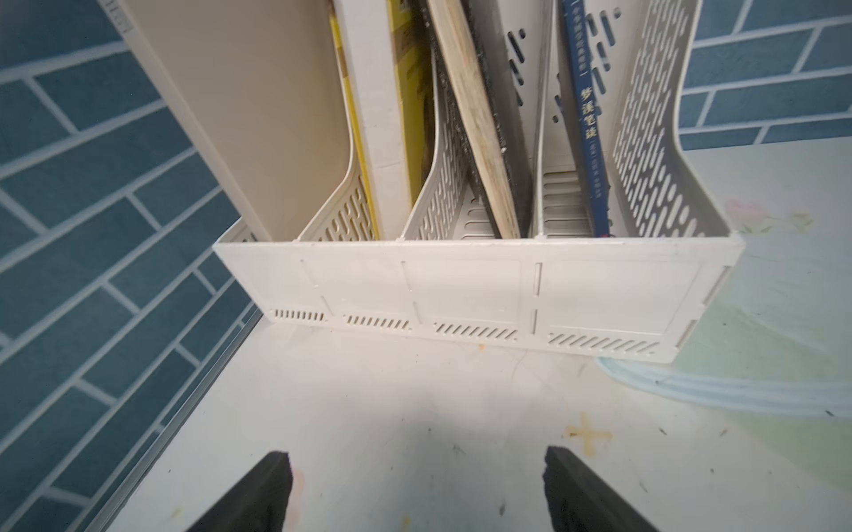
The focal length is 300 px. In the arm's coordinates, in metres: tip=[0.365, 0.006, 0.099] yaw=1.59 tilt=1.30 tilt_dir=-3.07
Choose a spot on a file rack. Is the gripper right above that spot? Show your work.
File rack: at (460, 286)
Spot straight below the gripper: (447, 520)
Error right in the picture: about 0.023 m
Error up in the picture: about 0.104 m
Picture right, in the arm's axes = (cos(yaw), sin(yaw)) = (cos(1.59), sin(1.59)) = (-0.019, 1.000)
Picture up, in the arm's axes = (-sin(yaw), cos(yaw)) = (-1.000, -0.019)
Move = error right * picture right + error up * picture up = 0.023 * (-0.019, 1.000) + 0.104 * (-1.000, -0.019) = (-0.104, 0.021) m
Target = tip + move = (0.365, 0.006) + (-0.104, 0.021) = (0.261, 0.027) m
Distance to move = sqrt((-0.104)^2 + 0.021^2) = 0.106 m
Lined up (within 0.02 m)? 0.106 >= 0.02, so no
